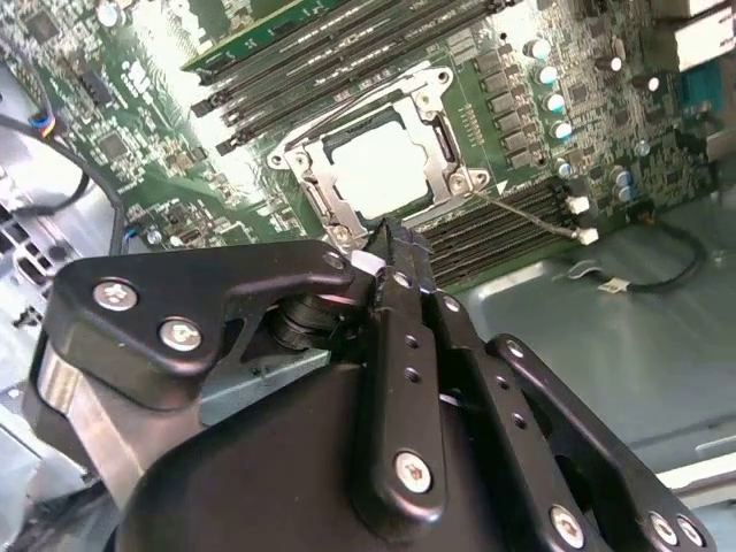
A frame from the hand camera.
Operator: For this image, determine the depth of the cpu.
[A] 47.1 centimeters [B] 23.5 centimeters
Robot: B
Operator: gripper aperture needed for the cpu?
[A] 2.9 centimeters [B] 4.8 centimeters [C] 7.9 centimeters [D] 13.1 centimeters
Robot: B
